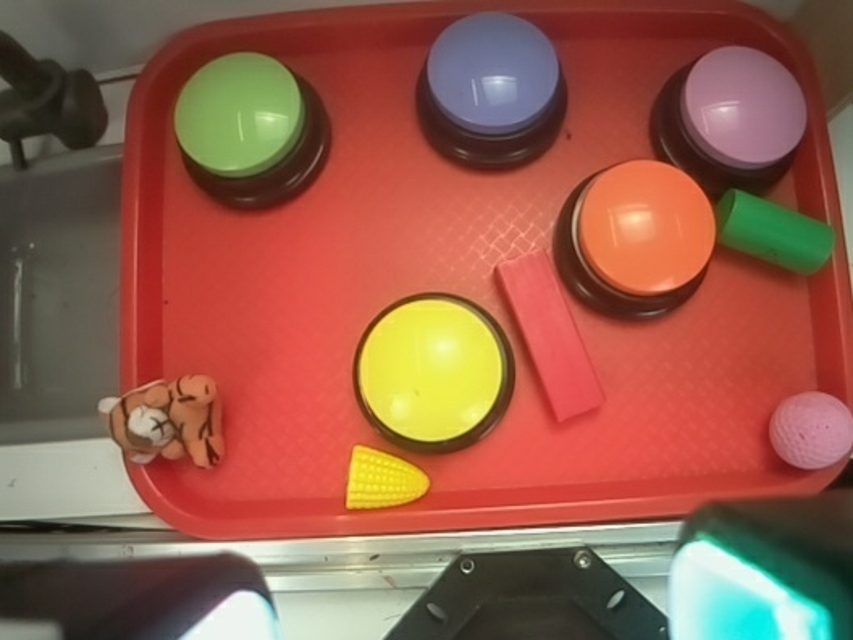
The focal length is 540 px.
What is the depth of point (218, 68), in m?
0.27
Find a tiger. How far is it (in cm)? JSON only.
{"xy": [168, 421], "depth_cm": 26.1}
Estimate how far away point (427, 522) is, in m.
0.28
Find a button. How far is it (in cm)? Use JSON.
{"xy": [643, 230], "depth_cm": 26.2}
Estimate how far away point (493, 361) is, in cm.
26.6
